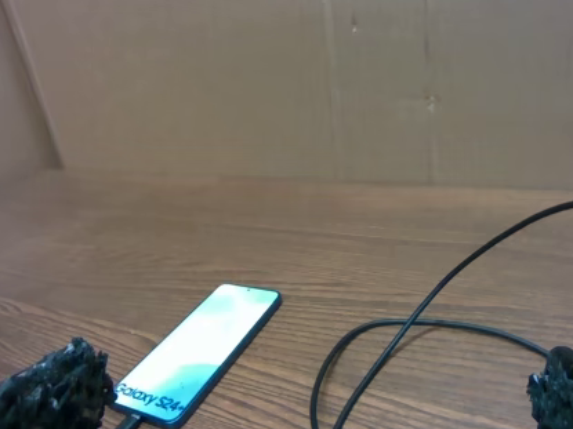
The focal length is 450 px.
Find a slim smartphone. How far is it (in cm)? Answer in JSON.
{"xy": [170, 381], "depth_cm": 34.9}
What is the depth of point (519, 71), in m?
0.54
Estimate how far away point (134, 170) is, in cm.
90.8
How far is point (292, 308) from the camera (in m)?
0.43
